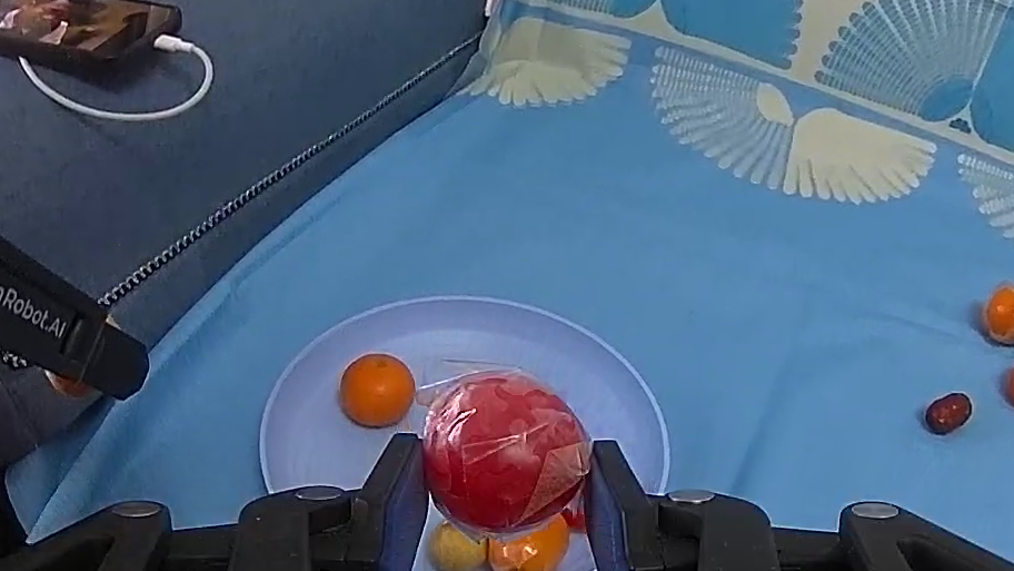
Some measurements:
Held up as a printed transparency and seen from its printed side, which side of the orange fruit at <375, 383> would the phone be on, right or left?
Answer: left
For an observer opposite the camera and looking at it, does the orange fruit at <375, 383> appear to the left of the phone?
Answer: yes
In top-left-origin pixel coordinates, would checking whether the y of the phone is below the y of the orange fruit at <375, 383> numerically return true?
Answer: yes
